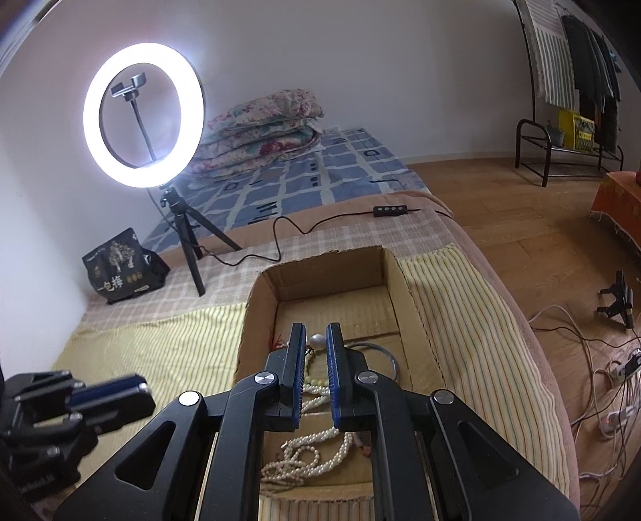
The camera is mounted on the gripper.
Input: Pixel (377, 190): less than 100 centimetres from camera?
Output: Yes
Input: Pixel (434, 79): less than 50 centimetres from camera?
Output: No
Input: Pixel (408, 156): less than 60 centimetres from camera?
Output: No
Input: Pixel (193, 97): less than 50 centimetres from camera?
Output: Yes
Input: Pixel (115, 289): less than 82 centimetres from camera?
Output: Yes
Input: Pixel (291, 409): less than 4 centimetres from camera?
Output: No
